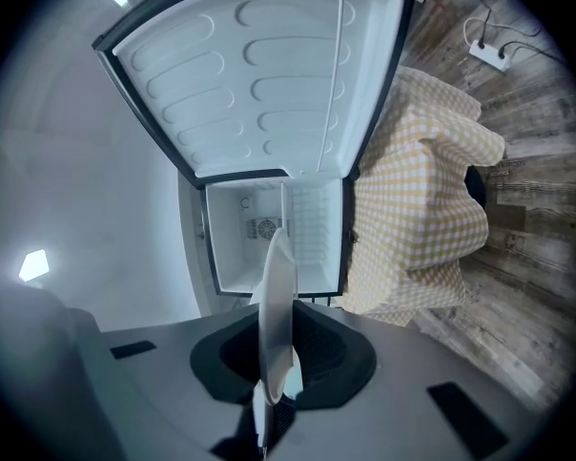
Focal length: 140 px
Please verify whether the lens is less than 6 inches from the spot at (291, 162). Return a boolean.
False
i need the depth for the spot at (393, 185)
Report lengths in inches.
9.2 inches.
What distance separates the spot at (374, 255) from the camera (inches)?
12.3 inches.
Is the distance from the camera to the spot at (234, 243) smaller than the distance from the camera to the spot at (362, 260)? Return a boolean.
False
Along the viewing direction, how far away is the spot at (289, 171) (inches)?
12.1 inches.
i need the depth for the spot at (162, 147)
Report lengths in inches.
9.1 inches.
